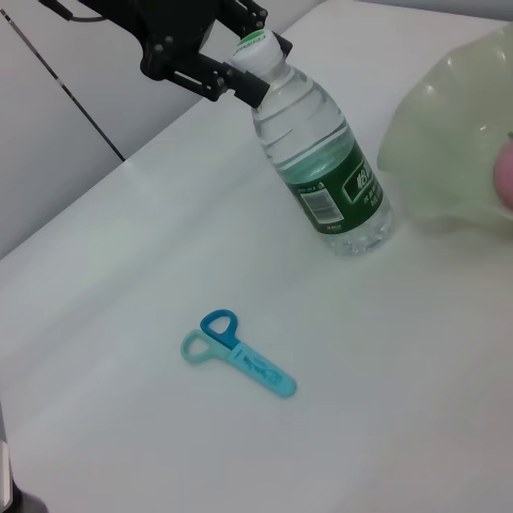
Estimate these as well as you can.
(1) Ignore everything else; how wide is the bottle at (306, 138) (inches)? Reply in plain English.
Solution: Width-wise, the bottle at (306, 138) comes in at 2.2 inches.
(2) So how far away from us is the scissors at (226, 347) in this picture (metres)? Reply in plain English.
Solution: The distance from the camera to the scissors at (226, 347) is 0.490 metres.
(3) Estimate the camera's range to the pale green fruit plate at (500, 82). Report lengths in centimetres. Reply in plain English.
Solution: Relative to the camera, the pale green fruit plate at (500, 82) sits at a depth of 49.6 centimetres.
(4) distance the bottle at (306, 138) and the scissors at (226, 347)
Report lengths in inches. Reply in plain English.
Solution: Measured point to point, the bottle at (306, 138) and the scissors at (226, 347) are 6.6 inches apart.
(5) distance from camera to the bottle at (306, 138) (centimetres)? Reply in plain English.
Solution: From the viewpoint of this photo, the bottle at (306, 138) is 43.4 centimetres away.
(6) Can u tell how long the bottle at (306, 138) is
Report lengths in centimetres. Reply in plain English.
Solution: The maximum extent of the bottle at (306, 138) is roughly 17.9 centimetres.
